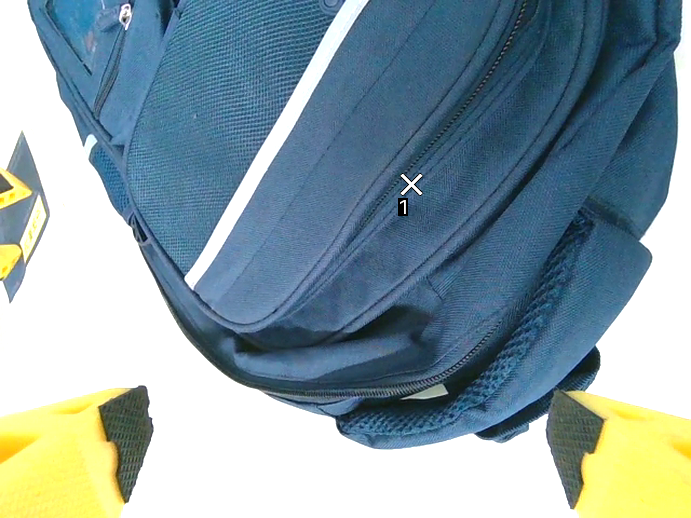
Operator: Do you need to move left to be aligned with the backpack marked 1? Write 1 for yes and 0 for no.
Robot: 0
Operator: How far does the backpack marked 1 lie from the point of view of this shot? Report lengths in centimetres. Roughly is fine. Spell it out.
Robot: Seventeen centimetres
